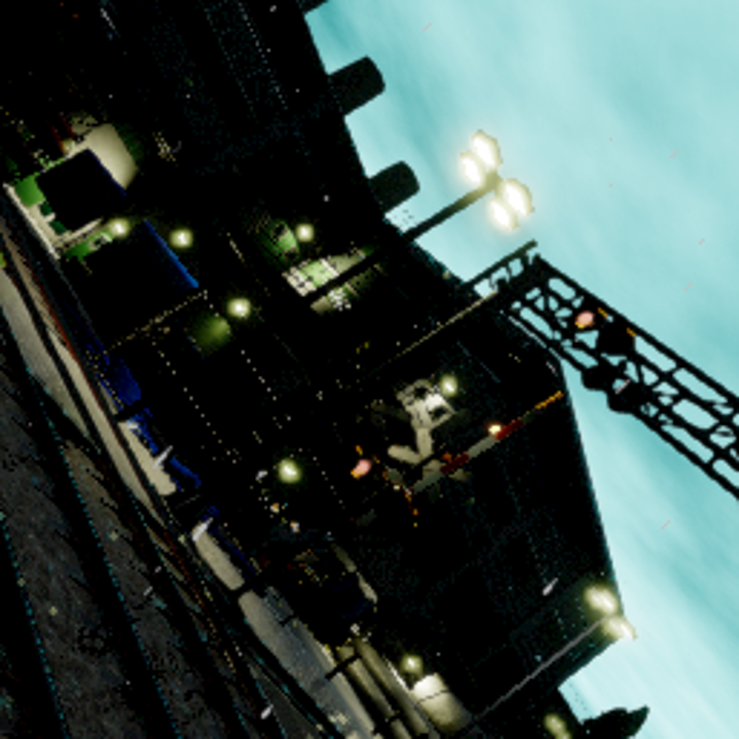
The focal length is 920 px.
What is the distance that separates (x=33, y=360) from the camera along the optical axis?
13.9 m

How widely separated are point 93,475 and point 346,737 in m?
11.3

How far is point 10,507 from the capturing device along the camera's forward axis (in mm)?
8324

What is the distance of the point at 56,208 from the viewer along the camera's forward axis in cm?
2758

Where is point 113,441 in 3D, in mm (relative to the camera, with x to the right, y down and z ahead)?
(-4402, 1276, 16629)

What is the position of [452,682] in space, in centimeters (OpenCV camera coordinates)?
(463, 1678, 4879)

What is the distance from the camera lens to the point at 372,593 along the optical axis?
126ft

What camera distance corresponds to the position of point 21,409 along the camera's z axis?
37.2ft

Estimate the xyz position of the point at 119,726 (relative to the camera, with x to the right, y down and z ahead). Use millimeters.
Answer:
(-1881, 2740, 7245)

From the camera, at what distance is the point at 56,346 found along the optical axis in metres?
17.7

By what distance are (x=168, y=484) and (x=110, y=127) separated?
2585cm

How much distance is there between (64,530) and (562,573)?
4320 cm

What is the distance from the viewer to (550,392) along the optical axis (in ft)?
125

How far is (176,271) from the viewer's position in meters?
23.4

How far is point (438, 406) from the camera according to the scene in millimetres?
40056
